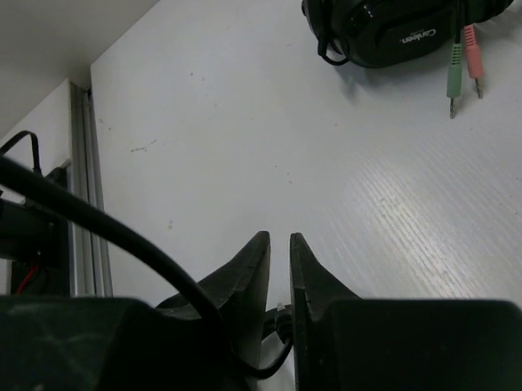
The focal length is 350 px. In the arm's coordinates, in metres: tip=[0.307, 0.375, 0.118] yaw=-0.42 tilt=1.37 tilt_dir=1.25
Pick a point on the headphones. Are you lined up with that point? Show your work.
Headphones: pixel (374, 25)
Going straight down, the gripper lands at: (352, 287)
Gap right in the picture ≈ 0.048 m
Gap up in the picture ≈ 0.156 m
Picture right, in the arm's axes = (cos(yaw), sin(yaw)) = (cos(-0.42), sin(-0.42)) = (0.913, -0.408)
Picture up, in the arm's axes = (-sin(yaw), cos(yaw)) = (0.408, 0.913)
Move = gap right * picture right + gap up * picture up = 0.048 * (0.913, -0.408) + 0.156 * (0.408, 0.913) = (0.107, 0.123) m
Goal = tip + move = (0.307, 0.375) + (0.107, 0.123) = (0.414, 0.498) m
Length of the move = sqrt(0.107^2 + 0.123^2) = 0.163 m
Lined up (within 0.02 m)? 0.163 >= 0.02, so no
